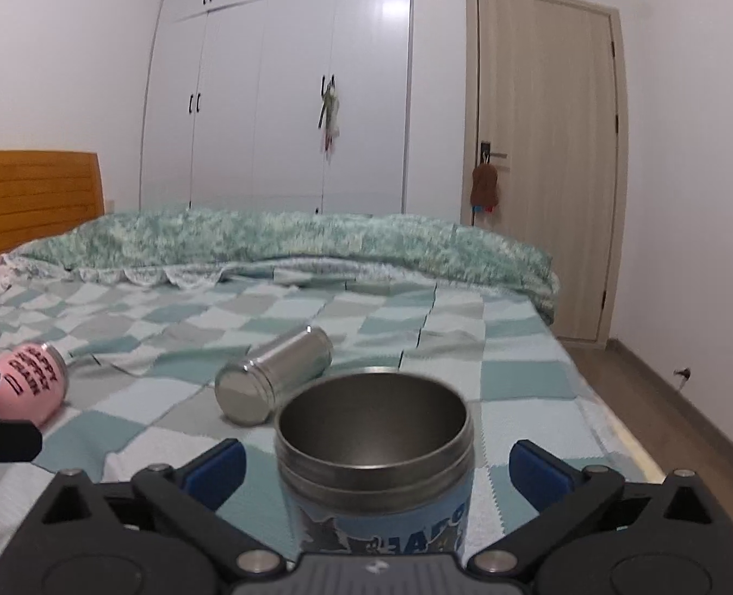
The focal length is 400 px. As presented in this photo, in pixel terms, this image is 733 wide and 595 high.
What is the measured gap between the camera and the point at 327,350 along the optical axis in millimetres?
441

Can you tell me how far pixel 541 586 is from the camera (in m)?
0.04

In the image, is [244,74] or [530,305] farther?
[244,74]

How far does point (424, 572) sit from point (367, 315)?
62.4cm

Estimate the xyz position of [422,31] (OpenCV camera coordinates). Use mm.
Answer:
(283, -1464, 1834)

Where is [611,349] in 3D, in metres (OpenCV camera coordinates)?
(1.360, 0.256, 1.936)

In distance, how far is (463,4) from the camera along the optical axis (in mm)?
1758

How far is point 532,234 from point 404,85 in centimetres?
103.2

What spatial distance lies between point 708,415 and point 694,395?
134 mm

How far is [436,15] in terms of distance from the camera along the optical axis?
180.0 centimetres

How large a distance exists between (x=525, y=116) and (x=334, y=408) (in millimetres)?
2123

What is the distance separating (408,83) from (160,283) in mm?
1643

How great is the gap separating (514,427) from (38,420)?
0.44m

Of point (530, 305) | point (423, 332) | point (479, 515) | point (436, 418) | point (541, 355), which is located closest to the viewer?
point (436, 418)

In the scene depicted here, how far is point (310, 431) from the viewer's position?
0.16 metres

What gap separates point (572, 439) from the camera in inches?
10.81

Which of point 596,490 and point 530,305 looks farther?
point 530,305

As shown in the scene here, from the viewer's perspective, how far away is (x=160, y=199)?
7.498ft

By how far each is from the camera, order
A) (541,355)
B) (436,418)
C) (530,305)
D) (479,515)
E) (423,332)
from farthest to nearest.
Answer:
(530,305) → (423,332) → (541,355) → (479,515) → (436,418)

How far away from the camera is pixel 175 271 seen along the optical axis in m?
0.94

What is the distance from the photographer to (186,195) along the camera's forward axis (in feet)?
7.38

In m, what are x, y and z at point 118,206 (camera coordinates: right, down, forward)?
(-1.528, -0.605, 2.124)

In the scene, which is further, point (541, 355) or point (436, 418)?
point (541, 355)
